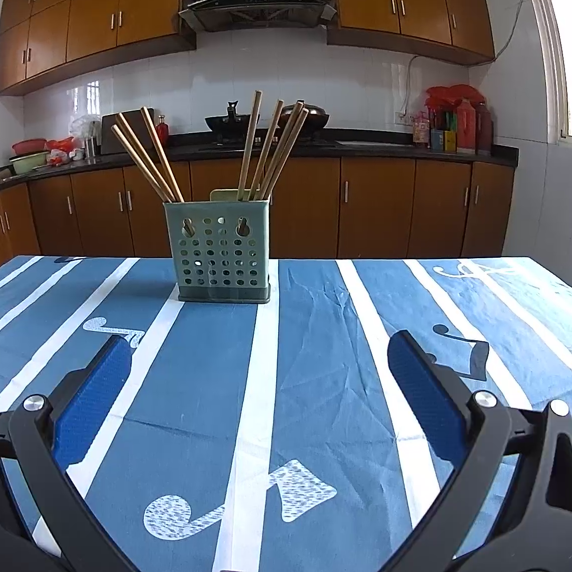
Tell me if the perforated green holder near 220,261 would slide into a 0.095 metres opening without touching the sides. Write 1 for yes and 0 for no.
0

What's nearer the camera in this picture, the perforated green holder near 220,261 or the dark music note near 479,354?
Closer: the dark music note

